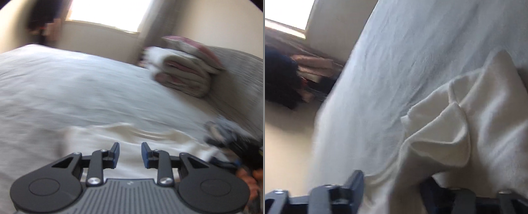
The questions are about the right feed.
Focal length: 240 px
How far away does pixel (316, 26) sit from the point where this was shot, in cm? Relative to the camera, pixel (316, 26) sits at a depth of 236.0cm.
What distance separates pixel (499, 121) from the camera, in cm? Pixel (499, 121) is at a depth of 13.1cm.
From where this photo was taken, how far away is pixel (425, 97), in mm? In this image, the depth of pixel (425, 97) is roughly 292mm.
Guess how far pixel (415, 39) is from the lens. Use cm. The camera is separated from pixel (415, 39) by 40.3cm.
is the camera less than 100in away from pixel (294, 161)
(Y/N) Y
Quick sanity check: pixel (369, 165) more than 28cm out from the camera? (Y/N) Y
